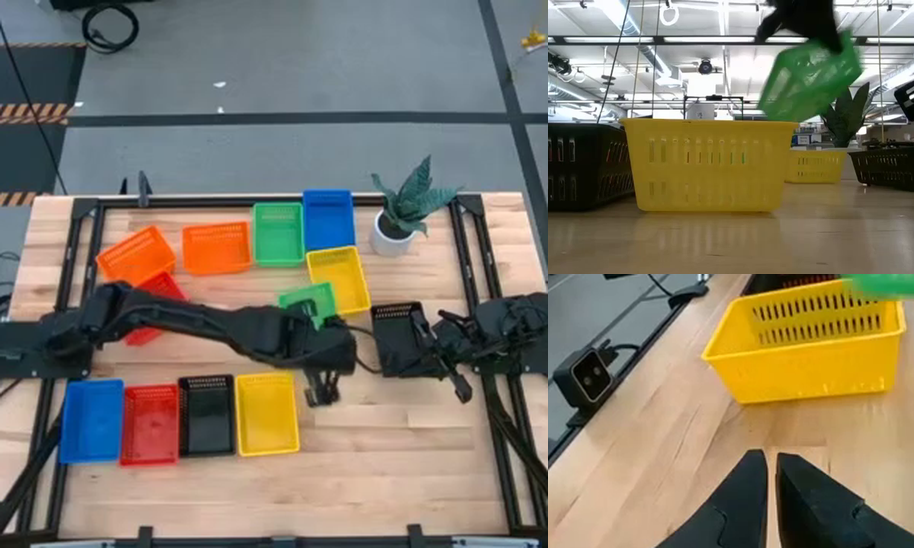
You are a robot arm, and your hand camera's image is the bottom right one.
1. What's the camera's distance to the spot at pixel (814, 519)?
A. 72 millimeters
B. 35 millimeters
A. 72 millimeters
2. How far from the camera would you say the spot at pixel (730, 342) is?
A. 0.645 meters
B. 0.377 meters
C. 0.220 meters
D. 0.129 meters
B. 0.377 meters
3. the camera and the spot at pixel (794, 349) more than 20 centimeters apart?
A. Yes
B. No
A. Yes
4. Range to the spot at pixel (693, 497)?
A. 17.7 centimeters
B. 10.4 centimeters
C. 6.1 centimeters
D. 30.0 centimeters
D. 30.0 centimeters
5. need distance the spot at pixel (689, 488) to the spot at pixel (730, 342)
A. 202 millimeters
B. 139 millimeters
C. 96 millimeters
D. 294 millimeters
B. 139 millimeters
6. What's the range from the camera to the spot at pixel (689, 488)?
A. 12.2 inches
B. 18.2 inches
A. 12.2 inches
